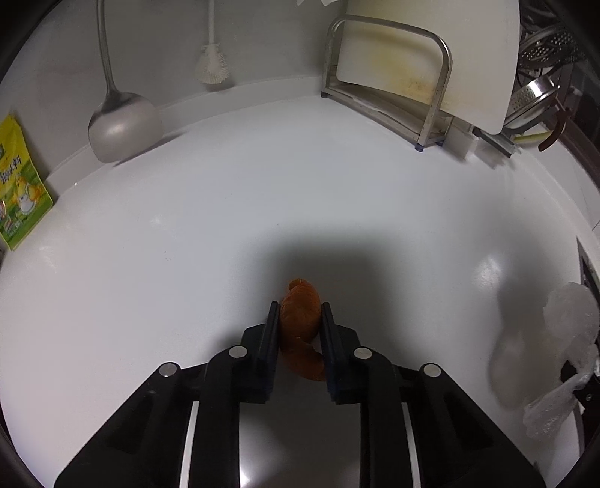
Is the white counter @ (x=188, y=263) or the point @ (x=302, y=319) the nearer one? It's the point @ (x=302, y=319).
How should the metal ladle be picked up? Grip it by its long handle and lift it clear of the wall.
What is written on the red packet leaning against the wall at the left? The packet is yellow and green, not red.
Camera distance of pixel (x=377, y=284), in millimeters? Maybe 146 mm.
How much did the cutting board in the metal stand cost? Can't tell from the photo.
